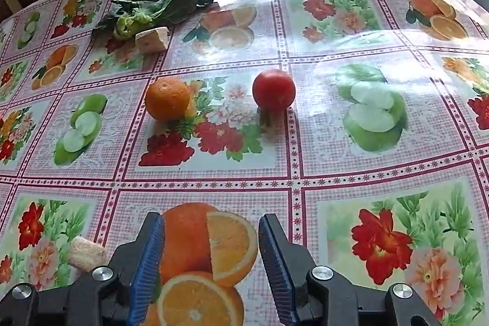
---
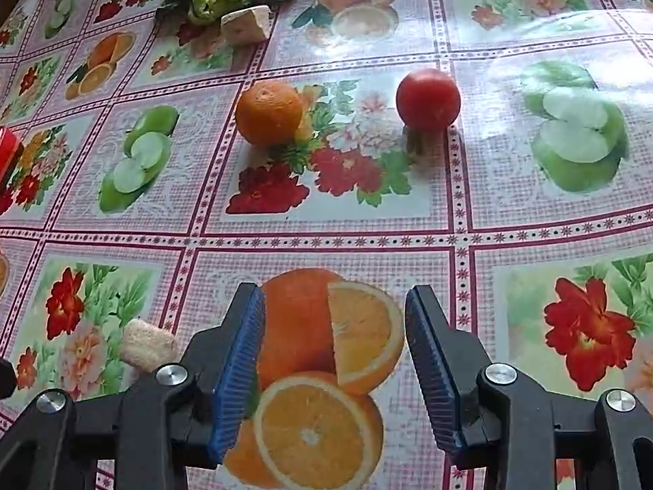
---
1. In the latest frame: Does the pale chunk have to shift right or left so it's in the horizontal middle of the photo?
right
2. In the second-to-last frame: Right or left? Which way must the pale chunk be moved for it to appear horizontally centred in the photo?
right
